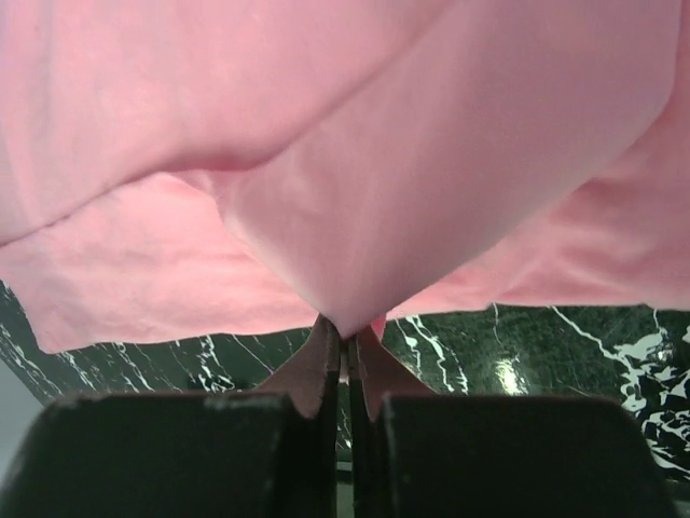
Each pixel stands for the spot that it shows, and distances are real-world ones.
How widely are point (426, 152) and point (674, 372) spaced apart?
0.148m

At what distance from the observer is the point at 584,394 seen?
0.694ft

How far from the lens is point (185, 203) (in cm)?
27.2

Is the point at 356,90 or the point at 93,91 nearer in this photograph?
the point at 356,90

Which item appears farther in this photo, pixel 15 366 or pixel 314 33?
pixel 15 366

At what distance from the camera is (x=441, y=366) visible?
24.6 cm

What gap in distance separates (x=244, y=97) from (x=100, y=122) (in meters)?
0.122

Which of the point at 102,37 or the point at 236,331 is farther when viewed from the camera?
the point at 236,331

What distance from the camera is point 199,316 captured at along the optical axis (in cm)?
32.7

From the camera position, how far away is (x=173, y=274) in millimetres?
317

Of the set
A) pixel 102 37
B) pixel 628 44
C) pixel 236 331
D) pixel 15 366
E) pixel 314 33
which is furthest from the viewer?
pixel 15 366

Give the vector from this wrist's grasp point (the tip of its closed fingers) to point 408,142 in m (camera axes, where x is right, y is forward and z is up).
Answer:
(0.025, 0.017, 0.067)

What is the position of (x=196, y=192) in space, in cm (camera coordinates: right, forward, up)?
(-9.5, 26.1, 4.4)

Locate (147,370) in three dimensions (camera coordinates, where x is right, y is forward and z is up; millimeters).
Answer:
(-209, 433, -110)

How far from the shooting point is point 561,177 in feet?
0.499

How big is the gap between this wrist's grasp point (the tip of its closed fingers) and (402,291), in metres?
0.027

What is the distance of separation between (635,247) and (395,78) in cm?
11.3

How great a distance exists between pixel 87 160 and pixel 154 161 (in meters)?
0.069

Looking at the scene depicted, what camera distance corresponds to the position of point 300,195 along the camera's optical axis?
0.194 m

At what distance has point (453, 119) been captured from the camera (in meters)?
0.155

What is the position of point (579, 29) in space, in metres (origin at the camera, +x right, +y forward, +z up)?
(0.073, 0.131, 0.074)

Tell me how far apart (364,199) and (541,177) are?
68 mm

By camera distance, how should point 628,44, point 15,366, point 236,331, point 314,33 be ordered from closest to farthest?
point 628,44 → point 314,33 → point 236,331 → point 15,366

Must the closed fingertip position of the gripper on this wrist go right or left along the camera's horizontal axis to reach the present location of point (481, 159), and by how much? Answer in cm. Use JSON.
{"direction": "right", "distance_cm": 5.1}

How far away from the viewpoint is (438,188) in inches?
6.41

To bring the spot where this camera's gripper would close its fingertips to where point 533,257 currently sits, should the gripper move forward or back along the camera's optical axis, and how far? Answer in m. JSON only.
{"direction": "forward", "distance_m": 0.034}

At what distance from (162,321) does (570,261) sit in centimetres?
31.2
